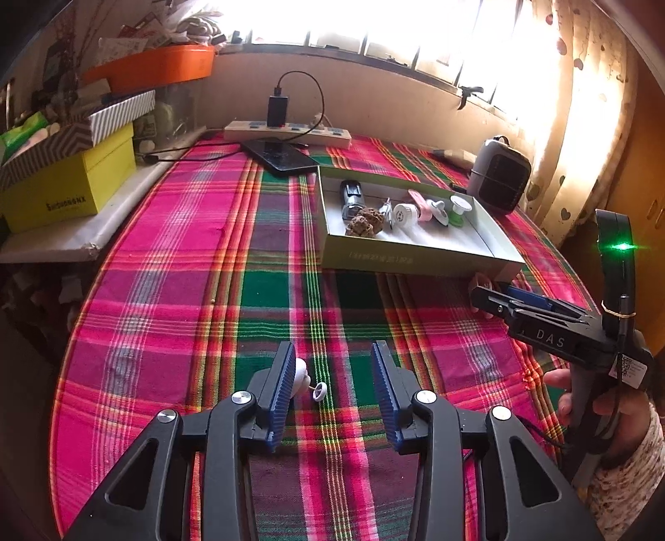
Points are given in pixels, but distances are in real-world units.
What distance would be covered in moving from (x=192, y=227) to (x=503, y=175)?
1.603 feet

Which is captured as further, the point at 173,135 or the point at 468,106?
the point at 468,106

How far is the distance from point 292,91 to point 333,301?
0.572 m

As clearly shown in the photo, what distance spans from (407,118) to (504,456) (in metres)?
0.737

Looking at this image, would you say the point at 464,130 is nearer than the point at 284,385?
No

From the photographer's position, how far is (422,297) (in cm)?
22.1

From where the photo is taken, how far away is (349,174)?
11.96 inches

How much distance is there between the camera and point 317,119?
1.484ft

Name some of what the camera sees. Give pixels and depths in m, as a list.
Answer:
- power strip (287, 133): 0.430 m
- dark phone (283, 158): 0.355 m
- shallow green box (416, 260): 0.222 m

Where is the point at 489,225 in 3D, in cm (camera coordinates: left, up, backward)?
(-22.1, 8.1, -30.6)

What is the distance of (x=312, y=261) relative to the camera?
0.748 feet

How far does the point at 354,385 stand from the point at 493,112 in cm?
86.2

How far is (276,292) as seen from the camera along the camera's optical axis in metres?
0.197

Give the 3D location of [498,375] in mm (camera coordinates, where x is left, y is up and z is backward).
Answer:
(-143, -79, -176)

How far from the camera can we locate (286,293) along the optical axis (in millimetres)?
199

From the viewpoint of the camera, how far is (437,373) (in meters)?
0.171

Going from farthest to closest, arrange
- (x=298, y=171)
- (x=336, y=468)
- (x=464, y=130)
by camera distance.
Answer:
(x=464, y=130) > (x=298, y=171) > (x=336, y=468)

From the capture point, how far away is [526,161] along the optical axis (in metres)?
0.332
